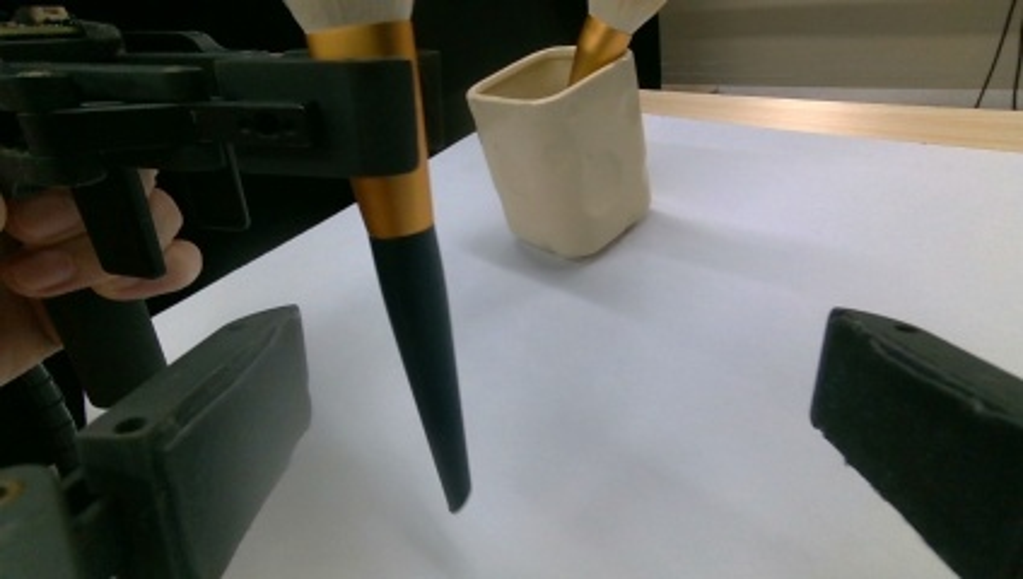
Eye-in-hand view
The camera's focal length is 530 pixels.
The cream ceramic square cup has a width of 9.2 centimeters.
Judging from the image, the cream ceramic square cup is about 13.5 centimeters long.
